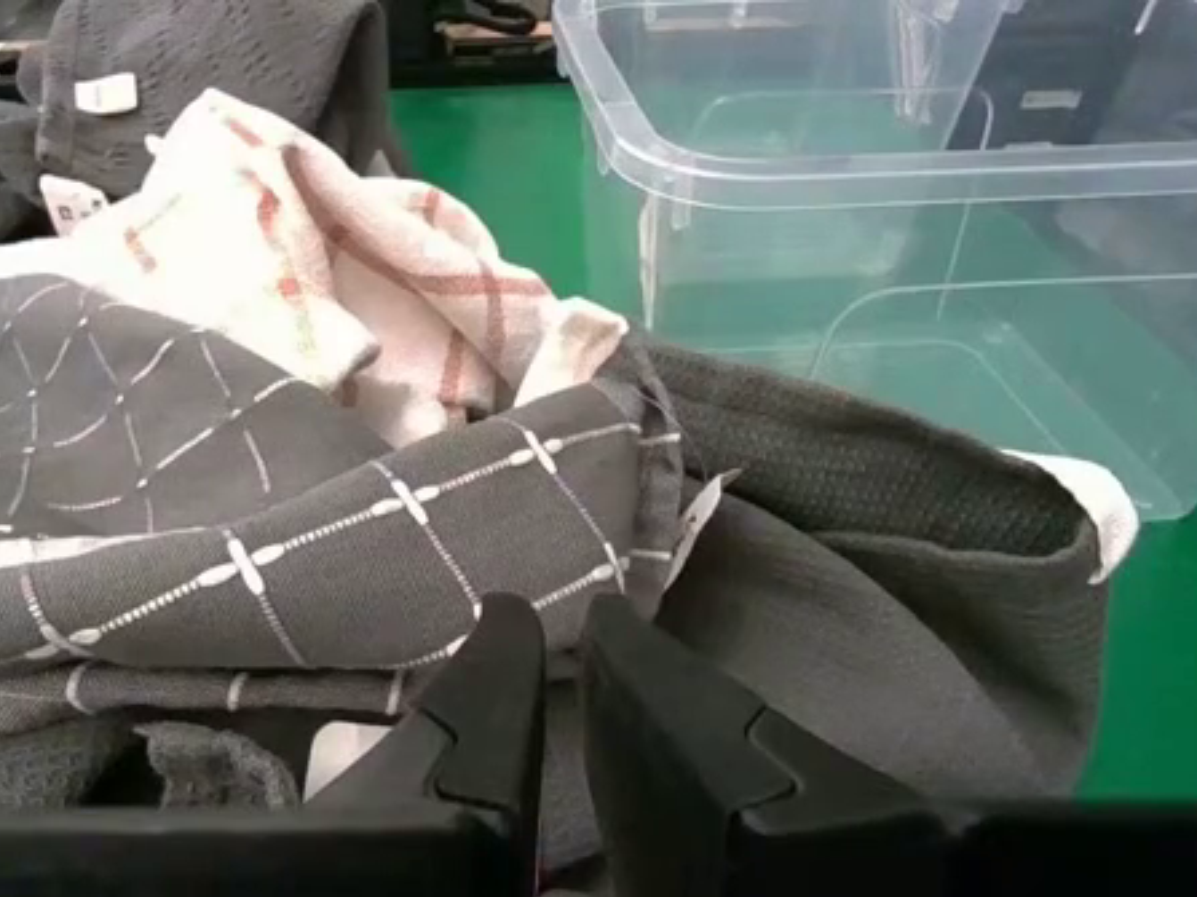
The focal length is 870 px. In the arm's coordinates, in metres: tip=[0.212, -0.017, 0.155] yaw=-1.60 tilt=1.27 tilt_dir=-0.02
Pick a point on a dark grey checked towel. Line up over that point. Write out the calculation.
Dark grey checked towel: pixel (92, 483)
Going straight down, the gripper lands at: (550, 734)
Gap right in the image ~ -0.114 m
Gap up in the image ~ 0.111 m
Image right, in the arm's axes = (cos(yaw), sin(yaw)) = (cos(-1.60), sin(-1.60)) = (-0.029, -1.000)
Image up, in the arm's axes = (-sin(yaw), cos(yaw)) = (1.000, -0.029)
Move = gap right * image right + gap up * image up = -0.114 * (-0.029, -1.000) + 0.111 * (1.000, -0.029) = (0.114, 0.111) m
Target = tip + move = (0.212, -0.017) + (0.114, 0.111) = (0.326, 0.094) m
Length of the move = sqrt(0.114**2 + 0.111**2) = 0.159 m
Lined up before the move (within 0.02 m)? 0.159 >= 0.02, so no
